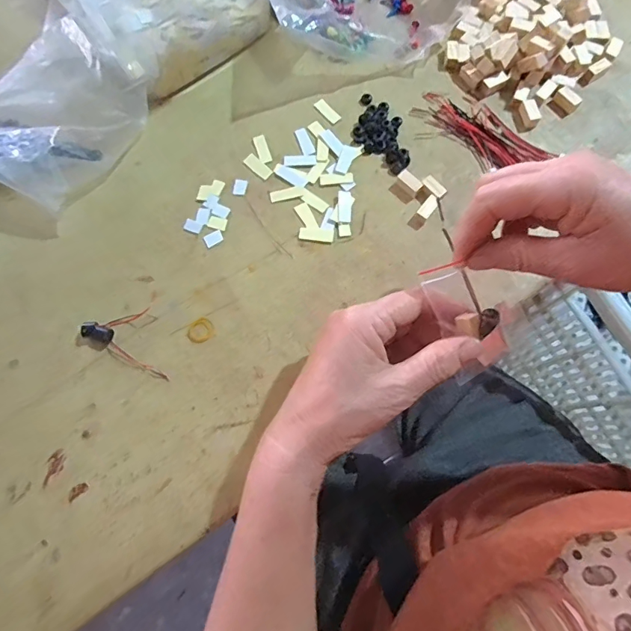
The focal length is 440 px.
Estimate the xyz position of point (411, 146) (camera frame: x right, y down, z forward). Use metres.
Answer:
(0.084, -0.147, 0.372)

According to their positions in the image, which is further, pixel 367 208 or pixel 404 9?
pixel 404 9

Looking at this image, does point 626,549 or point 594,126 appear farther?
point 594,126

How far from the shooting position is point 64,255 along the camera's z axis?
36.3cm

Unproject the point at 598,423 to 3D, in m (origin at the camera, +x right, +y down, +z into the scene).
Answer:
(0.357, 0.135, 0.546)

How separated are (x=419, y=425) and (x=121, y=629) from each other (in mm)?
836

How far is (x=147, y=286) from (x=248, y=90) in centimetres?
20.5

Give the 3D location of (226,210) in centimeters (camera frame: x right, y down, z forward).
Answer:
(-7.4, -8.9, 36.4)

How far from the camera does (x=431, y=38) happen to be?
394 millimetres

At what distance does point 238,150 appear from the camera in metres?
0.381

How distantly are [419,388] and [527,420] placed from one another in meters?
0.305

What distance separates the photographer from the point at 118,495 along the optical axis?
307 mm

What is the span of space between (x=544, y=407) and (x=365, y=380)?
0.364 m

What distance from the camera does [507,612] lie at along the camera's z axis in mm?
260

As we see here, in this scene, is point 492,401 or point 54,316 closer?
point 54,316

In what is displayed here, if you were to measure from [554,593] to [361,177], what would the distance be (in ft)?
1.038

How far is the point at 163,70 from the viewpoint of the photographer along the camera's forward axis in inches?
14.73

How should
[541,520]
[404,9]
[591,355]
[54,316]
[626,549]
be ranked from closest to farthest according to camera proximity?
[626,549] < [541,520] < [54,316] < [404,9] < [591,355]

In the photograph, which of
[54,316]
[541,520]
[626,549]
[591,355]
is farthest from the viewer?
[591,355]

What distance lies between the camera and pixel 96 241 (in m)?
0.366

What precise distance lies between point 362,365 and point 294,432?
0.053 meters

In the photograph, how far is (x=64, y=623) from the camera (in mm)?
291

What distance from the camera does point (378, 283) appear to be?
1.117ft
